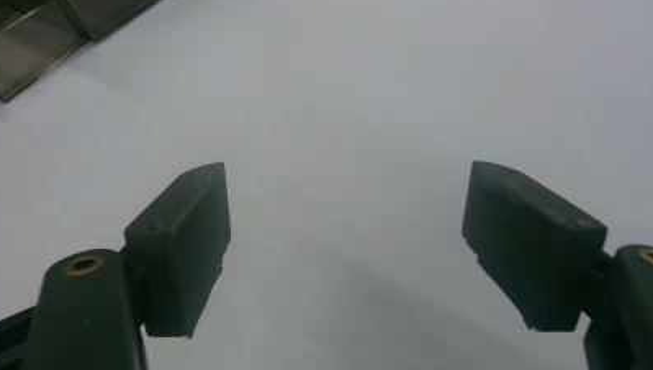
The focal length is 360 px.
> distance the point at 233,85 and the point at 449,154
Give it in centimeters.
13.1 cm
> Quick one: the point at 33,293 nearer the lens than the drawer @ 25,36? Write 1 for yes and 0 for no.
1
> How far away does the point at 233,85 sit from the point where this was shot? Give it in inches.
8.4 in
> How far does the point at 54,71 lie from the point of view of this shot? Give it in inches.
8.8 in
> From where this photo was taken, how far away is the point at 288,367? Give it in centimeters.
13.0 cm
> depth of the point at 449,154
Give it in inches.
7.2 in
